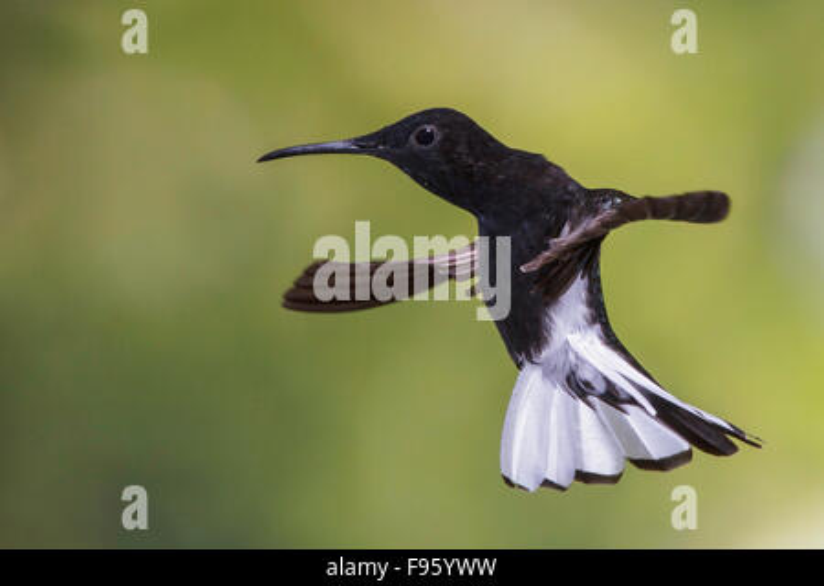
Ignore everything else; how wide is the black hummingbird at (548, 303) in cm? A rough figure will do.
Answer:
8 cm, roughly.
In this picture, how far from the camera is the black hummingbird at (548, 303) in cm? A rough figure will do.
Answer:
30 cm from the camera.
